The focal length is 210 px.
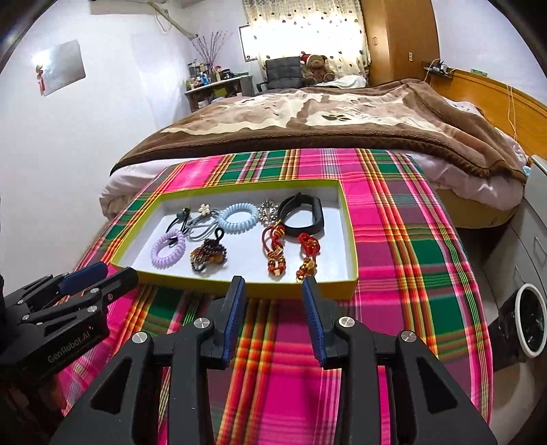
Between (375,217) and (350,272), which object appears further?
(375,217)

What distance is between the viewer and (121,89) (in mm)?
1121

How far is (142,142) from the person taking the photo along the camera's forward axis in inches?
31.12

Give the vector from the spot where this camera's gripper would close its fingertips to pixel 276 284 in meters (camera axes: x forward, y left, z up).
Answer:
(0.033, -0.003, -0.007)

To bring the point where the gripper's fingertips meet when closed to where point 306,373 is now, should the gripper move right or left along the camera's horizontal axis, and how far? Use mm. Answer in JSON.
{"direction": "right", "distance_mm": 25}

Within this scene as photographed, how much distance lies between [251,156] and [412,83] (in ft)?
5.51

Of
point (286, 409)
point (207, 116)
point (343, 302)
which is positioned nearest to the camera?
point (286, 409)

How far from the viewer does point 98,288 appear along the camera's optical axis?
10.3 cm

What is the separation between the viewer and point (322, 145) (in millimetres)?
508

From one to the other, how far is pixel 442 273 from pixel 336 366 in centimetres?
18.5

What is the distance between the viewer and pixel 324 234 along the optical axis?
234mm

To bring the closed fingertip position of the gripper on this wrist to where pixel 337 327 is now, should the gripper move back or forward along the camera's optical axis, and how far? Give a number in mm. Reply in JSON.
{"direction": "back", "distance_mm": 55}

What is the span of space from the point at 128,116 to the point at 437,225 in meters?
2.03

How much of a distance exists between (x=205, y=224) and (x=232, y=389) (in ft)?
0.69

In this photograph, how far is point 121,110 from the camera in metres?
1.19

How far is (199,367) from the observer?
0.06 meters

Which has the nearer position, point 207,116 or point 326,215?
point 326,215

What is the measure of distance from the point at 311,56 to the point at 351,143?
2231mm

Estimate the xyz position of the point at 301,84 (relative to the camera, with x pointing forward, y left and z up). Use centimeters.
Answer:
(193.0, -32.7, 162.5)

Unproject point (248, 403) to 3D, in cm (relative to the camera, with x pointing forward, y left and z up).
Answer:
(12.0, 1.8, -13.2)

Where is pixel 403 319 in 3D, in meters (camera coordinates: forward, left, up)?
(0.147, -0.116, -0.078)

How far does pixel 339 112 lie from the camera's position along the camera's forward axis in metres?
0.88

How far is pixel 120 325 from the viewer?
17.9 cm

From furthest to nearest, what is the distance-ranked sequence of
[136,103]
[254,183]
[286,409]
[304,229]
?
[136,103]
[254,183]
[304,229]
[286,409]

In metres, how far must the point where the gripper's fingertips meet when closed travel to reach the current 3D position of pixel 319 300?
0.04

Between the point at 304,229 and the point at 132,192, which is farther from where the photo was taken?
the point at 132,192

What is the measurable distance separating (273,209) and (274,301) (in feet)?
0.42
